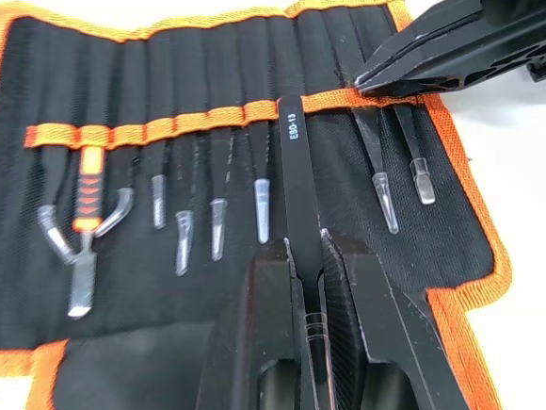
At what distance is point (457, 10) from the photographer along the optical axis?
13.3cm

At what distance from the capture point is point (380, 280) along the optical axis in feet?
0.231

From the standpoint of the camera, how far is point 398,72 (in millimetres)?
145

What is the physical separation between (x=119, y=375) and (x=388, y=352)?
10.1cm

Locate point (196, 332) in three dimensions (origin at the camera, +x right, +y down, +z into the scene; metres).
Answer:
(-0.027, 0.044, 0.127)

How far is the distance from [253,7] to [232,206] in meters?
0.119

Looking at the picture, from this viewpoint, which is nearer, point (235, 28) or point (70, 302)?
point (70, 302)

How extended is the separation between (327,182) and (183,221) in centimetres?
5.9

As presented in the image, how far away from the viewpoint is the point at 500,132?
0.157 metres

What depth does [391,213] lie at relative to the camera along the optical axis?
141 mm

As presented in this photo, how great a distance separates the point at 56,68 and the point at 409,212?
0.578ft

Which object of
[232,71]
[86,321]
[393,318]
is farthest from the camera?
[232,71]

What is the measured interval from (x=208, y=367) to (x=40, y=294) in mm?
107

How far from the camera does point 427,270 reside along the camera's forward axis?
0.435ft

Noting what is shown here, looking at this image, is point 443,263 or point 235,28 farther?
point 235,28

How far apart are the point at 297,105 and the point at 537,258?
106 mm

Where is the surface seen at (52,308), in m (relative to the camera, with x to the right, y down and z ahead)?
(-0.080, 0.038, 0.133)

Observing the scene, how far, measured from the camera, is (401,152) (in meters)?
0.157

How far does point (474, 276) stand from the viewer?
13.2 cm

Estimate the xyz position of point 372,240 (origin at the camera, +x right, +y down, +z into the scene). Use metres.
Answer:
(0.037, 0.013, 0.138)

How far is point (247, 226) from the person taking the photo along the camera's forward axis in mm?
143

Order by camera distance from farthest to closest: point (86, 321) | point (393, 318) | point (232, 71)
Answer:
point (232, 71), point (86, 321), point (393, 318)
